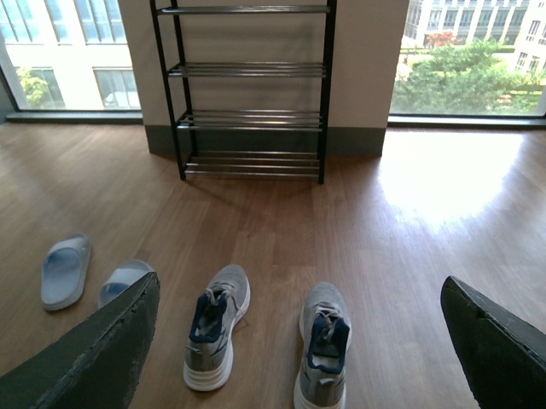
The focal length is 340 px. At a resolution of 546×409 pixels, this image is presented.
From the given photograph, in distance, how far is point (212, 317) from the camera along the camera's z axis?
59.4cm

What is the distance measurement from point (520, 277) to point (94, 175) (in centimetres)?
135.8

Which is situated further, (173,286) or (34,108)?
(34,108)

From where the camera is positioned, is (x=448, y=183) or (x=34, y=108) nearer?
(x=448, y=183)

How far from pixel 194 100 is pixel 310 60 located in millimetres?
458

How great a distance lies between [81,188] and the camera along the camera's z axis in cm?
115.7

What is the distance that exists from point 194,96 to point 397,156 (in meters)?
0.840

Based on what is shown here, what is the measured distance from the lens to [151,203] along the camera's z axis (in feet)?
3.529

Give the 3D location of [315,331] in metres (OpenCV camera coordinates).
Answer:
(0.068, 0.199, 0.549)

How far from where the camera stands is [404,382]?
23.64 inches

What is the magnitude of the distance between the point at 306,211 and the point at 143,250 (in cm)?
47.4

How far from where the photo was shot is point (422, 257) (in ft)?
2.803

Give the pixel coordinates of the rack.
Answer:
(252, 90)

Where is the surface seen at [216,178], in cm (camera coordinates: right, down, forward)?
(-20.5, -10.8, 122.4)

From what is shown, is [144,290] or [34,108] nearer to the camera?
[144,290]

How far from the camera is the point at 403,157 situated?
4.543ft

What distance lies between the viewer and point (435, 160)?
53.36 inches

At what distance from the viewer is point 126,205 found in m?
1.060
